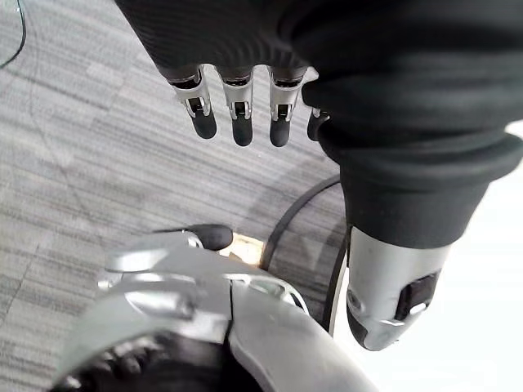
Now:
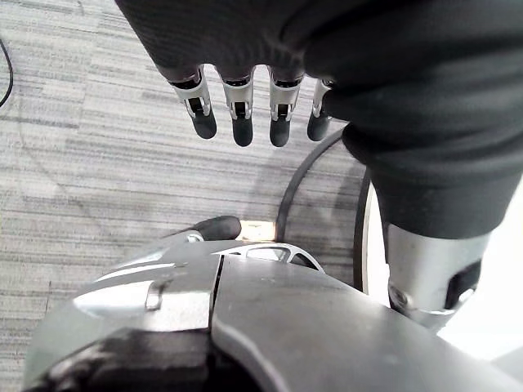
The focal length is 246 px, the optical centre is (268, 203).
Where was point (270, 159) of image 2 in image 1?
[276, 182]
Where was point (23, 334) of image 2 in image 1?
out of view
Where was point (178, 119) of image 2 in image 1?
hidden
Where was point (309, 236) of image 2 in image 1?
[295, 265]
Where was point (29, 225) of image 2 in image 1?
[36, 187]
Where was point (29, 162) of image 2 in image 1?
[53, 130]
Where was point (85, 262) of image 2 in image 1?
[76, 235]
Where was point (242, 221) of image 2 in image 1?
[235, 234]
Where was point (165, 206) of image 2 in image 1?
[166, 201]
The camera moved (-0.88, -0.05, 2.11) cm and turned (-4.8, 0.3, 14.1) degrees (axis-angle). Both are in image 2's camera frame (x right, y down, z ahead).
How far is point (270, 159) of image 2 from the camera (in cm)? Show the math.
Same point in image 1: (276, 182)
Lens distortion: small
With the camera's turn undone = (276, 182) rotated by (4.8, -0.3, -14.1) degrees = (267, 160)
Parallax in x = 267 - 270 = -3 px, too small to triangulate
Depth ≈ 64.3 cm
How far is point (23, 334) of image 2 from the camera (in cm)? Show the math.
Same point in image 1: out of view, so can't triangulate
Depth ≈ 48.8 cm
